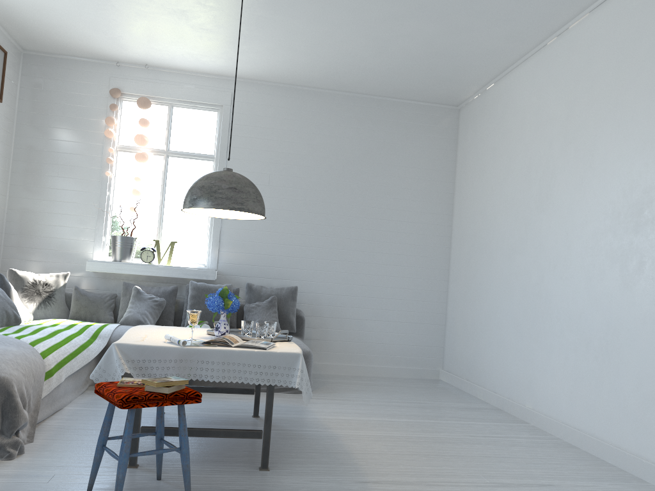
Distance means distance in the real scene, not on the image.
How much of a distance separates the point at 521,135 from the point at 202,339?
3974 mm

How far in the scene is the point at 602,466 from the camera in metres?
4.04

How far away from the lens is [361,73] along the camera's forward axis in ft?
22.2

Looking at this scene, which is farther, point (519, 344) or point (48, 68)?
point (48, 68)

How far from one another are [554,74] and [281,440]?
4138mm

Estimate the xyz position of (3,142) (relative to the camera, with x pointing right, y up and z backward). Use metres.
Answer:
(-3.73, 1.30, -6.52)

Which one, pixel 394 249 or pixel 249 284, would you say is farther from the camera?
pixel 394 249

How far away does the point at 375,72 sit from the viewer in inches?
264

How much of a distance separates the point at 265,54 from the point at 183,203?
316 cm

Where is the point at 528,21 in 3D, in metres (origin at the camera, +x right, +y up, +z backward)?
(1.84, 2.14, -5.18)

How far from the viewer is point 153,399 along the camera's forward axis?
8.89 ft

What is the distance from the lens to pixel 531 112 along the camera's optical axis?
5742 millimetres

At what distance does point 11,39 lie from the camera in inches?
255

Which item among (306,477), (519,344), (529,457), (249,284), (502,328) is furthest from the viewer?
(249,284)

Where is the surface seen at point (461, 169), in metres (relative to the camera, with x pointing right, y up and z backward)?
(1.76, 1.14, -7.46)

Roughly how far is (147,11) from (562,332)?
4.92m

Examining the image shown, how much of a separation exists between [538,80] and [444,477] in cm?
402

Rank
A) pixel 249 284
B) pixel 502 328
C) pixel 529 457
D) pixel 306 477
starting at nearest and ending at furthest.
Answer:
pixel 306 477 < pixel 529 457 < pixel 502 328 < pixel 249 284

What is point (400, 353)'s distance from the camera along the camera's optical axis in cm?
747

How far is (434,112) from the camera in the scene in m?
7.67

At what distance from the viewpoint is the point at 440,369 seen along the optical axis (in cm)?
754

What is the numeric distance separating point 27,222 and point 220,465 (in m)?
4.73

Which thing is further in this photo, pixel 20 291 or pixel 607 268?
pixel 20 291
